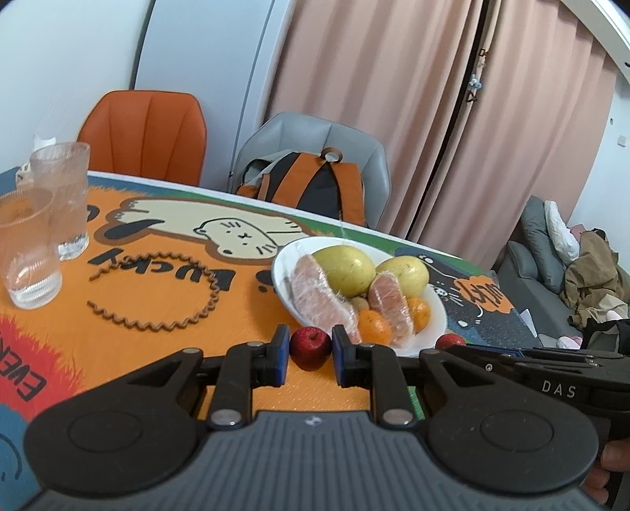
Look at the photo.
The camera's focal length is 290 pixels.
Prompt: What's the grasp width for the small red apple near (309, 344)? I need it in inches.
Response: 0.7 in.

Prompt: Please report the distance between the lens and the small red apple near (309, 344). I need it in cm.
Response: 12.7 cm.

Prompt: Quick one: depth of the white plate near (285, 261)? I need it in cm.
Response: 32.8 cm.

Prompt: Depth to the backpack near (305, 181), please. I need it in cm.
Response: 77.6 cm.

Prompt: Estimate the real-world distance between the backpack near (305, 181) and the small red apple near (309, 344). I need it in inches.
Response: 27.4 in.

